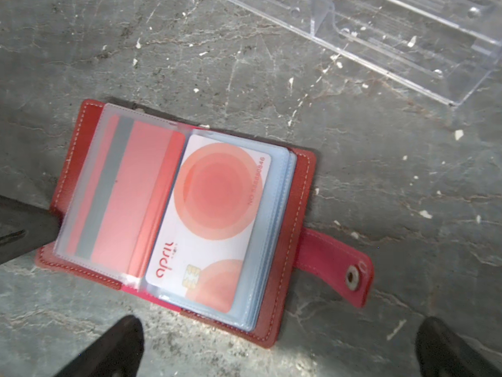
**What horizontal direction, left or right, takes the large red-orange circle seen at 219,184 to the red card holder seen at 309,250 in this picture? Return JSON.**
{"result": "right"}

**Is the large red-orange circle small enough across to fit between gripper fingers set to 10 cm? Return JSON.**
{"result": true}

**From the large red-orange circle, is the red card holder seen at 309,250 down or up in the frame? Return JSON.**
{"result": "down"}

